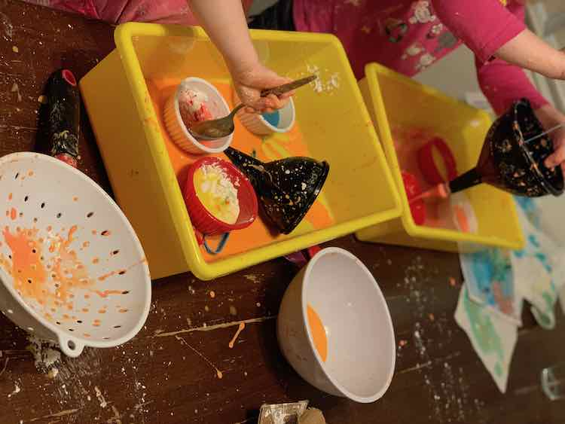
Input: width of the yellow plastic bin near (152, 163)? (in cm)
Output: 28.2 centimeters
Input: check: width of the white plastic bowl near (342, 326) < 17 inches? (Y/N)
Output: Y
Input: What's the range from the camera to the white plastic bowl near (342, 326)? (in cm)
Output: 109.4 centimeters
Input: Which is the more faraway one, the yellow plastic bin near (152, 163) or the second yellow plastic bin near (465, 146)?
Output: The second yellow plastic bin
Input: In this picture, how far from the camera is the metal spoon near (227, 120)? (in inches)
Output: 39.0 inches
